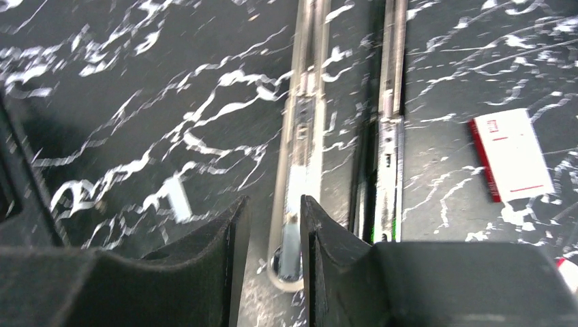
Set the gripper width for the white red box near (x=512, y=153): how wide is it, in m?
Approximately 0.044 meters.
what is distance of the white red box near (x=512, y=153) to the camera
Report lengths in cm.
Approximately 22.5 centimeters.
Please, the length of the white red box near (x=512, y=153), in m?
Approximately 0.068 meters.
